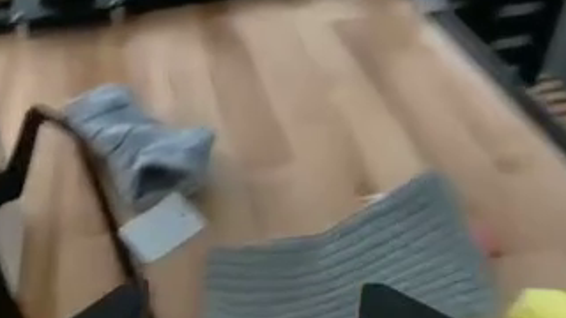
The surface at (96, 20) sits 66.0 cm from the camera.
In this image, the depth of the surface at (207, 221) is roughly 39.4 cm.
The z-distance from the camera to the surface at (195, 191) is 41.9 cm.
The estimated depth of the surface at (165, 265) from the camera is 36.1 cm.
The surface at (405, 66) appears at a camera distance of 55.8 cm.
